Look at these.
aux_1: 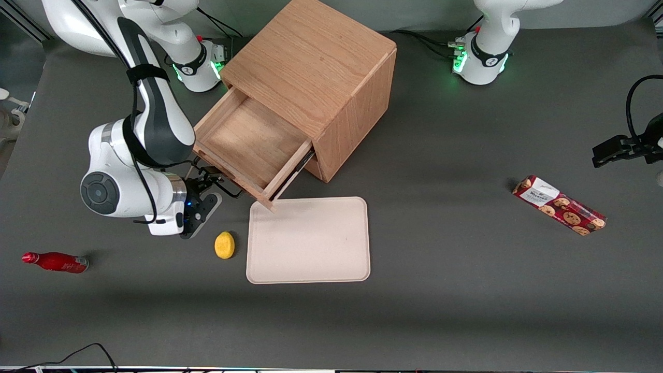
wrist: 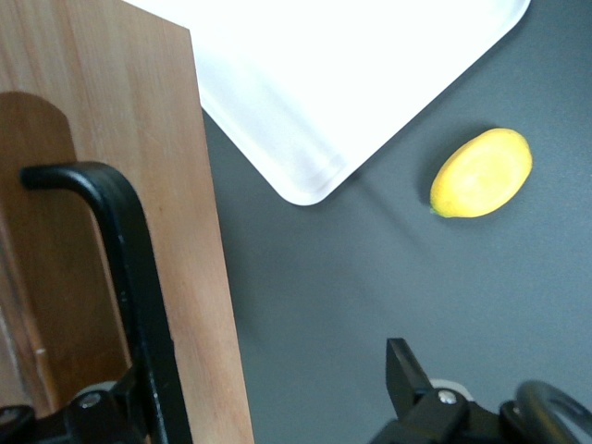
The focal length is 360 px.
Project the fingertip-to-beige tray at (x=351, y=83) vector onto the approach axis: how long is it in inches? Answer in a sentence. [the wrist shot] That'd be 7.4 inches.
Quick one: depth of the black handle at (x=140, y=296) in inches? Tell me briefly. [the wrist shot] About 4.4 inches from the camera.
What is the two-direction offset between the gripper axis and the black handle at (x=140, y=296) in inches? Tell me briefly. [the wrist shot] Approximately 1.6 inches left and 1.4 inches up.
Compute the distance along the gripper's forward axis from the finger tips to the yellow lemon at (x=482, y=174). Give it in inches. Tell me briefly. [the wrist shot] About 5.1 inches, forward only.
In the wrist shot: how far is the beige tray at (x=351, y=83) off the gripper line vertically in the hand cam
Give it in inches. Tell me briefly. 6.1 inches up relative to the gripper axis.
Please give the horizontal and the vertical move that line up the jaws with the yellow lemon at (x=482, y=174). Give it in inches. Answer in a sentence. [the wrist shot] Shift 5.9 inches right and 2.9 inches up.
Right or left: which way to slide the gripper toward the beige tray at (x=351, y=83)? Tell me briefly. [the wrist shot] Right, judging by the image.
